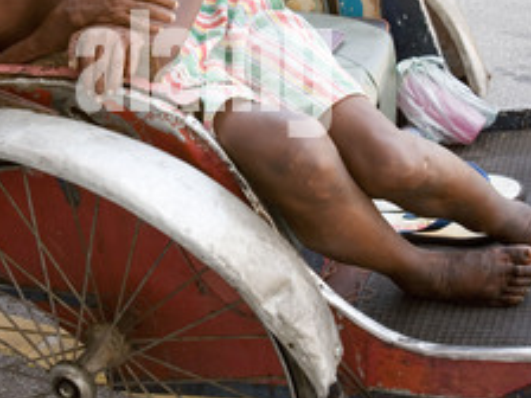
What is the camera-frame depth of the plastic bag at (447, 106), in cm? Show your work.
Opposite edges: (397, 66), (478, 136)
Actual size parallel to the image plane: about 30.3 cm
Apparent size = sqrt((478 - 397)^2 + (136 - 66)^2) = 107 px
Focal length: about 990 px
Distance = focal length * actual size / apparent size = 990 * 30.3 / 107 = 280.3 cm
